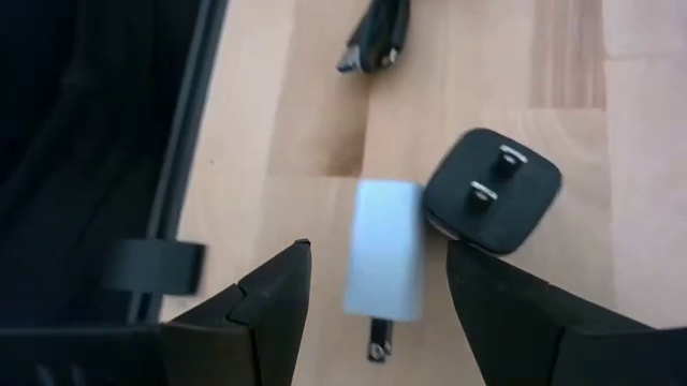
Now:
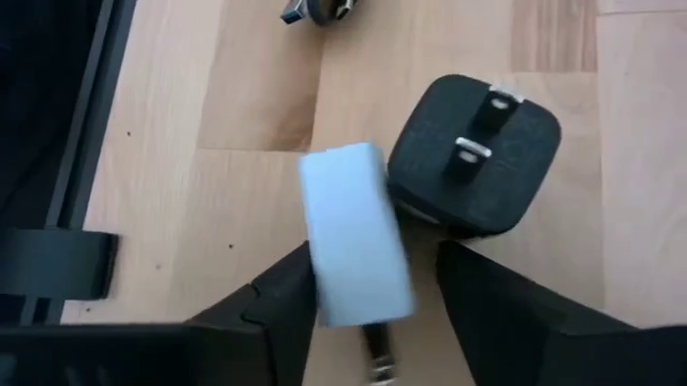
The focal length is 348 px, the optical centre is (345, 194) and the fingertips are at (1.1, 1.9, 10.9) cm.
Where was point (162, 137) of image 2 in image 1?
[238, 165]
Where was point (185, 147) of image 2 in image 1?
[256, 173]
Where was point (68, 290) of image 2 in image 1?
[165, 287]
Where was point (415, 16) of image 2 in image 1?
[448, 62]
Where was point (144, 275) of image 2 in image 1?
[225, 275]
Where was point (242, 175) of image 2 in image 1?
[303, 195]
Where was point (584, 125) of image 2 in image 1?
[595, 154]
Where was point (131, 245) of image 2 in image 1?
[215, 252]
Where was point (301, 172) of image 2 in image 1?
[353, 193]
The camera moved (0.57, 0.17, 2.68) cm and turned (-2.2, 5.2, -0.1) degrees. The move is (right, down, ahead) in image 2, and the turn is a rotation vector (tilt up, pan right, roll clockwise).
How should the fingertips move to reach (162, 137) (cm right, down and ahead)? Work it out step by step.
Match in image 1: (238, 165)
Lens distortion: small
With the camera's turn undone = (238, 165) rotated by (2.2, -5.2, 0.1) degrees = (202, 150)
Disparity in x = 202 − 162 = 40 px
Pixels from centre = 202 − 345 = -143 px
Depth = (focal length × move right − pixels from centre × move ahead) / disparity = (348 × 0.57 − (-143) × 2.68) / 40 = (198.36 − (-383.24)) / 40 = 581.6 / 40 = 14.5 cm
Right of the camera = (x − centre x) × depth / focal length = (162 − 345) × 14.5 / 348 = -7.6 cm
Down from the camera = (y − centre y) × depth / focal length = (137 − 194) × 14.5 / 348 = -2.4 cm
From the fingertips = (right, down, depth) − fingertips = (-7.6, -2.4, 14.5) − (1.1, 1.9, 10.9) = (-8.7, -4.3, 3.6) cm
Between the fingers? no
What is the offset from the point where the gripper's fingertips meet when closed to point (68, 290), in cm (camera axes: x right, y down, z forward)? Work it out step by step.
Match in image 1: (165, 287)
Lens distortion: small
With the camera's turn undone = (165, 287) rotated by (2.2, -5.2, 0.1) degrees = (125, 277)
Disparity in x = 125 − 68 = 57 px
Pixels from centre = 125 − 345 = -220 px
Depth = (focal length × move right − pixels from centre × move ahead) / disparity = (348 × 0.57 − (-220) × 2.68) / 57 = (198.36 − (-589.6)) / 57 = 787.96 / 57 = 13.8 cm
Right of the camera ≈ -11.2 cm
Down from the camera ≈ 3.8 cm
From the fingertips = (right, down, depth) − fingertips = (-11.2, 3.8, 13.8) − (1.1, 1.9, 10.9) = (-12.3, 1.9, 2.9) cm
Between the fingers? no
